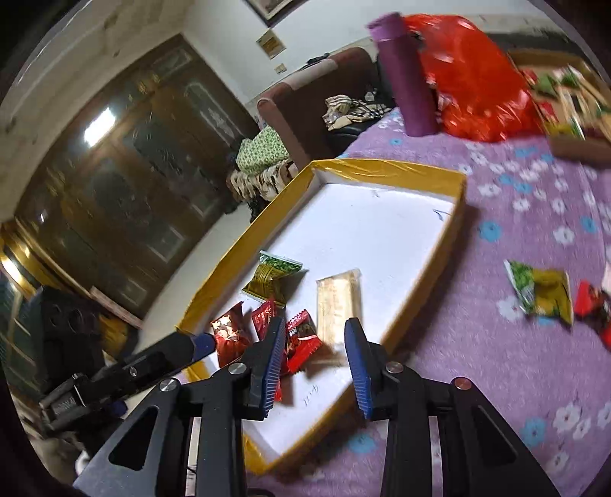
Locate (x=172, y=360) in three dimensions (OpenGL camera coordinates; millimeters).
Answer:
(-74, -52, -101)

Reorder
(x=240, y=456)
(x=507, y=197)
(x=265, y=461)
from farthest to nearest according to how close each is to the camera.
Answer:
(x=507, y=197) > (x=265, y=461) > (x=240, y=456)

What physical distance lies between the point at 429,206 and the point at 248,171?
76.48 inches

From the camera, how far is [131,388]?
0.084 metres

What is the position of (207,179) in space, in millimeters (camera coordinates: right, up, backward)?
(-1351, 1087, -2727)

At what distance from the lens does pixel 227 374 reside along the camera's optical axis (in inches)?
2.86

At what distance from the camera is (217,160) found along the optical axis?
2.732 metres

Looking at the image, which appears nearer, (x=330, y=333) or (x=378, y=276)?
(x=330, y=333)

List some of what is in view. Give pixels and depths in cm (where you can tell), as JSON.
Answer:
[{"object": "tan bar", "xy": [338, 298], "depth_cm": 21.2}, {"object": "purple bottle", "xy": [405, 77], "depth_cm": 25.6}, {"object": "red plastic bag", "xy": [474, 77]}, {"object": "cloth", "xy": [490, 350], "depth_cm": 12.6}, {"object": "green-gold packet", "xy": [273, 277], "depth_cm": 24.3}, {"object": "small red candy", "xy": [302, 338], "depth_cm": 19.2}]

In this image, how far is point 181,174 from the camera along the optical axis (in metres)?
2.480

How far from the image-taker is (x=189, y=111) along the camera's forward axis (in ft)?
7.377

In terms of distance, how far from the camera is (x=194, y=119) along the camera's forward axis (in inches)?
91.89

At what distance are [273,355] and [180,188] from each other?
308.4 centimetres

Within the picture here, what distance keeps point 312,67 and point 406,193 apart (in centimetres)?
138.8

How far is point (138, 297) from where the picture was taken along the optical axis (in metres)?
2.458

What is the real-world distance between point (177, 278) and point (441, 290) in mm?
2980

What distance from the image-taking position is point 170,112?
209.3 cm

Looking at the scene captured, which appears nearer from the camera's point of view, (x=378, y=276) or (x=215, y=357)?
(x=378, y=276)
